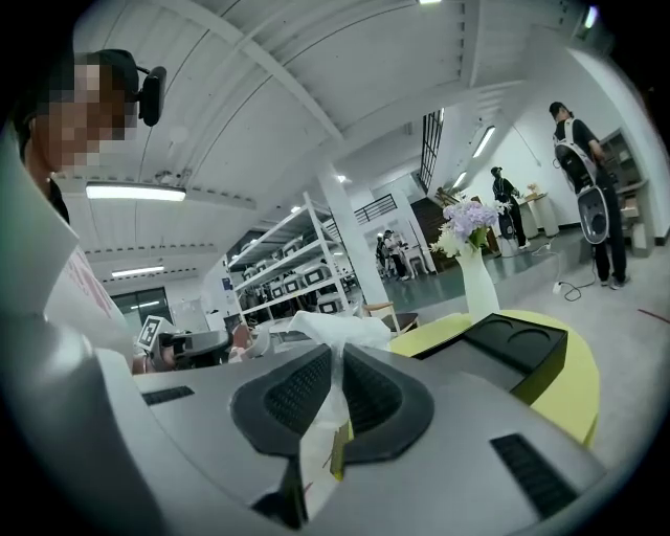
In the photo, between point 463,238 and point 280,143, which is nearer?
point 463,238

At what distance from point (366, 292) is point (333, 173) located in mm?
1805

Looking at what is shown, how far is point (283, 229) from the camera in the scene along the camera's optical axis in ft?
6.655

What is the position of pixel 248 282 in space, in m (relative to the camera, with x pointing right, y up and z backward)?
(-1.372, -0.243, -2.276)

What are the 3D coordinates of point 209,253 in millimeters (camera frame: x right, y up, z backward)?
(-3433, 347, -3605)

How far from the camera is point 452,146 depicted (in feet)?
9.207

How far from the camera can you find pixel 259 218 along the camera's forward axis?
299.5cm

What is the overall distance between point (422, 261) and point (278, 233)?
3.743 metres

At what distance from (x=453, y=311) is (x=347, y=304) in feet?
4.215

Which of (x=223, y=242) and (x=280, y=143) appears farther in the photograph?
(x=223, y=242)

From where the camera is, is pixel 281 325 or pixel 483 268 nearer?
pixel 483 268

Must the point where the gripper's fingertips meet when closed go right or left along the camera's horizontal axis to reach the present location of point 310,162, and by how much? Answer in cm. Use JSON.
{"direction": "left", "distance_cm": 40.8}

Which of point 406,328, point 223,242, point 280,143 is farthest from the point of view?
point 223,242

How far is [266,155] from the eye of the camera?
190.9cm

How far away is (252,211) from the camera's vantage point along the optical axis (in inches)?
112.47

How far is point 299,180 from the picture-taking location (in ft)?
7.764

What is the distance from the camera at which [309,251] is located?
6.086ft

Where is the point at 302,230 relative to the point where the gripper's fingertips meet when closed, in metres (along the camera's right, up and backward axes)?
(-0.523, 0.607, -2.266)

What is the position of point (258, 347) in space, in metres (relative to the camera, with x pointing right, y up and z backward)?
(-0.803, -0.827, -1.419)

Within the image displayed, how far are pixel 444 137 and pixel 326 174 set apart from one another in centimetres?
303.4

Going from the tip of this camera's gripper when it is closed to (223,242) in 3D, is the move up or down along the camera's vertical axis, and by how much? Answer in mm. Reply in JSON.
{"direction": "up", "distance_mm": 690}

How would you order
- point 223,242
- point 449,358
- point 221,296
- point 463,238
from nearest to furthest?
point 449,358 < point 463,238 < point 223,242 < point 221,296

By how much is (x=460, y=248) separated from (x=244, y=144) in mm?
2471

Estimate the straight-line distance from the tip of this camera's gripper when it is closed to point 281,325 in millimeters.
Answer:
2548

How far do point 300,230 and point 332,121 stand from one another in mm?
1645

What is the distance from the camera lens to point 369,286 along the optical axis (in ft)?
6.681

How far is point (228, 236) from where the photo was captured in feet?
11.335
